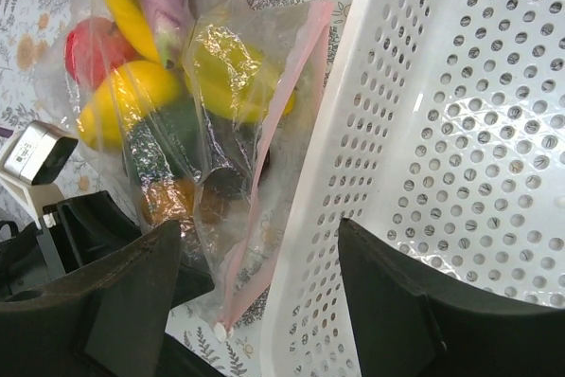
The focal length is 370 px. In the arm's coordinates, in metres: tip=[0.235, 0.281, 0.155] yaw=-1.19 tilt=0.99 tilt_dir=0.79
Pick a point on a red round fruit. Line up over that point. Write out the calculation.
Red round fruit: at (93, 61)
Spot straight below the gripper: (319, 217)
Error right in the picture: about -0.218 m
Error up in the picture: about 0.125 m
Picture right, in the arm's axes = (cos(yaw), sin(yaw)) = (cos(-1.19), sin(-1.19)) = (0.372, -0.928)
Picture up, in the arm's axes = (-sin(yaw), cos(yaw)) = (0.928, 0.372)
Move = error right * picture right + error up * picture up = -0.218 * (0.372, -0.928) + 0.125 * (0.928, 0.372) = (0.035, 0.249) m
Target = tip + move = (0.235, 0.281) + (0.035, 0.249) = (0.270, 0.530) m
Length of the move = sqrt(0.035^2 + 0.249^2) = 0.251 m
Lined up before moving (within 0.02 m)? 0.251 >= 0.02, so no
